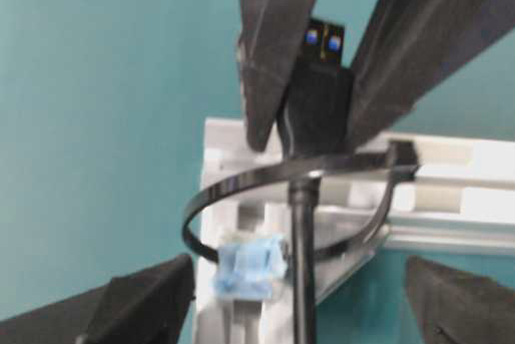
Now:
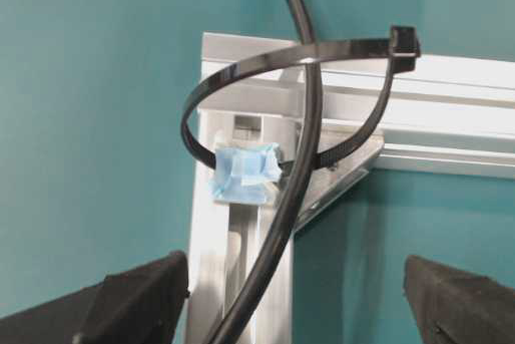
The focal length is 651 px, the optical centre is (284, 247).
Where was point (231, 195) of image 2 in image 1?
[235, 290]
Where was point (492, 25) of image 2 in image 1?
[498, 97]
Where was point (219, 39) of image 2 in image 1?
[221, 127]
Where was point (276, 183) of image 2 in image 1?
[280, 278]
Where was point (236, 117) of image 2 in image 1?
[240, 208]
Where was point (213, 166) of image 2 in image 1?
[217, 262]
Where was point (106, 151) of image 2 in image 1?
[108, 238]
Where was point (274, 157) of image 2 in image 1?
[278, 251]
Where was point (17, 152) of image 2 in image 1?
[17, 242]
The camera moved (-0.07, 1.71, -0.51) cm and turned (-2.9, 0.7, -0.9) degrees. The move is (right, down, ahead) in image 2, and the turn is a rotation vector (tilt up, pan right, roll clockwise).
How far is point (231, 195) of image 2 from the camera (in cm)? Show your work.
In image 1: (235, 290)
Lens distortion: small
Corrected for the turn = (235, 290) rotated by (2.9, -0.7, 0.9) degrees = (227, 256)
Shift in y = 256 - 195 = 61 px
Pixels from centre = 256 - 247 = 9 px
Depth = (focal length * move down - pixels from centre * move ahead) / shift = (651 * 1.71 - 9 * (-0.51)) / 61 = (1113.21 - (-4.59)) / 61 = 1117.8 / 61 = 18.3 cm
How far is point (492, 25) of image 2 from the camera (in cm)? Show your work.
In image 1: (498, 97)
Lens distortion: small
Corrected for the turn = (498, 97) rotated by (2.9, -0.7, 0.9) degrees = (495, 66)
Shift in y = 66 - 25 = 41 px
Pixels from centre = 66 - 247 = -181 px
Depth = (focal length * move down - pixels from centre * move ahead) / shift = (651 * 1.71 - (-181) * (-0.51)) / 41 = (1113.21 - 92.31) / 41 = 1020.9 / 41 = 24.9 cm
